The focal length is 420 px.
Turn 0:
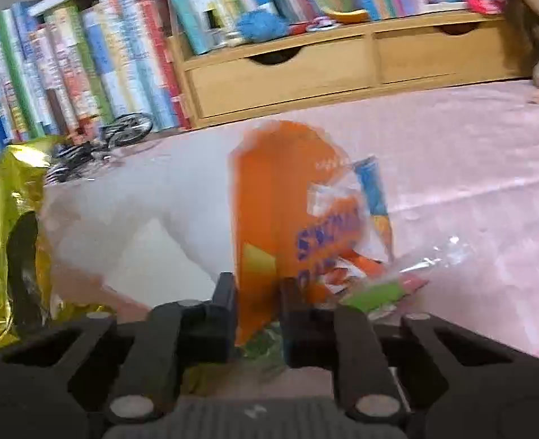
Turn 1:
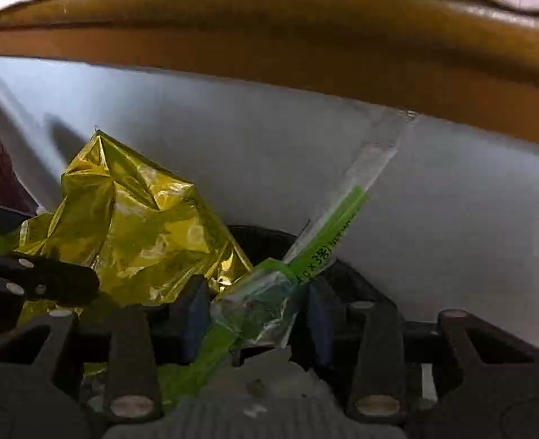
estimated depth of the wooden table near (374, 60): 0.150 m
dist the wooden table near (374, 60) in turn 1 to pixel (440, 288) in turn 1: 0.223 m
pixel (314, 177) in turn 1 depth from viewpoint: 0.288 m
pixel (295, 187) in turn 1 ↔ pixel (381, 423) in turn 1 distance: 0.258 m
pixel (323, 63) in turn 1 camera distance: 0.164 m
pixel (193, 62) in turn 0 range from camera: 0.514 m
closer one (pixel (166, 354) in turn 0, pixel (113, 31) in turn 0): Pixel (166, 354) in turn 0
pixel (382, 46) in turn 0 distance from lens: 0.480 m
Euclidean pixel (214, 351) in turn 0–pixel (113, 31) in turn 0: 0.571 m
